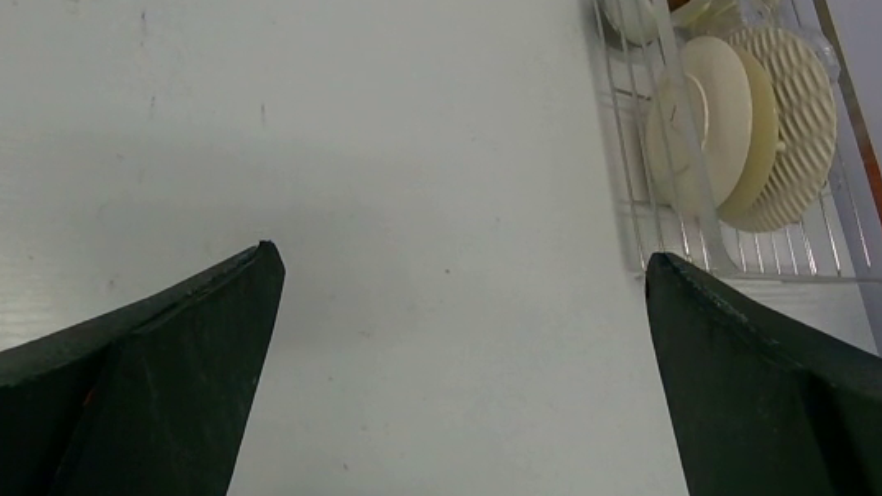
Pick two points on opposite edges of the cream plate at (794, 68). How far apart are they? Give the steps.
Physical size: about 16.2 cm
Edges: (782, 28), (782, 227)
Apparent size = 227 - 28 = 199 px
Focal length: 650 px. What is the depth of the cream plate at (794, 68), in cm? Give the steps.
Distance from the camera = focal length * physical size / apparent size = 650 * 16.2 / 199 = 52.9 cm
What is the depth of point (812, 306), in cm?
71.4
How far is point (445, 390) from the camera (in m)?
0.422
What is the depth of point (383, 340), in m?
0.407
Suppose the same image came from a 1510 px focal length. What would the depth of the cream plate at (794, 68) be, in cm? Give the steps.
Distance from the camera = focal length * physical size / apparent size = 1510 * 16.2 / 199 = 122.9 cm
